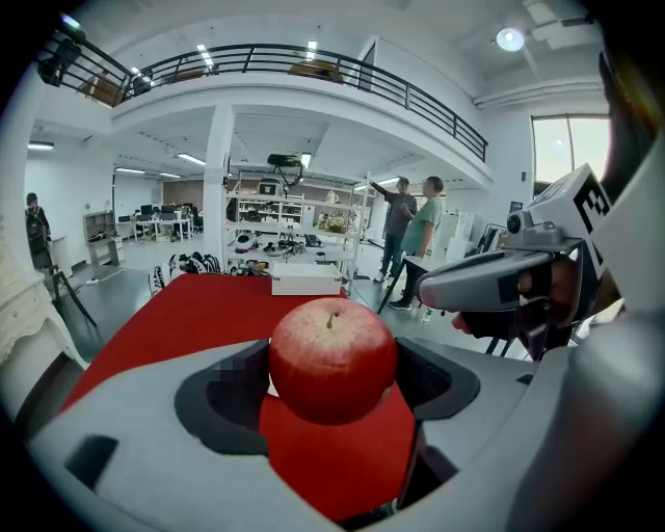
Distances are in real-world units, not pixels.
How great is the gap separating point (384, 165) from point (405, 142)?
209.4cm

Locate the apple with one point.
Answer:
(334, 360)

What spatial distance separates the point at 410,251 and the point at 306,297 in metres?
1.659

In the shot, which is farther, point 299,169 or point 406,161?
point 406,161

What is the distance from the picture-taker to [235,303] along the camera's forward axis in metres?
0.446

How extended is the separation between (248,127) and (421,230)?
3.648 m

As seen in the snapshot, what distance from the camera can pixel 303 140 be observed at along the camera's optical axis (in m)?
2.995

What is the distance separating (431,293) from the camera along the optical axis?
0.120 metres

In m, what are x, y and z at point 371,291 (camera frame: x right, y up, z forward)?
(0.595, -0.416, 2.335)

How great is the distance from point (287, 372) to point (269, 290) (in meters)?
0.499

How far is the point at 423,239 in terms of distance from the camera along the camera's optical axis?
1.590 meters

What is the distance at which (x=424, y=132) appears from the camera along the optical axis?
1.934 metres

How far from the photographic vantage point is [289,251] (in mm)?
2285

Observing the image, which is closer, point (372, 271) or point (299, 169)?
point (299, 169)

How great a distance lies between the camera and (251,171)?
2.194 metres

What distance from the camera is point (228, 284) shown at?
1.784 feet

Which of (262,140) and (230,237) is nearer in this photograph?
(262,140)

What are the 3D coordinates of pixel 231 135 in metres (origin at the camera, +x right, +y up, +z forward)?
(-1.384, 1.763, 1.554)
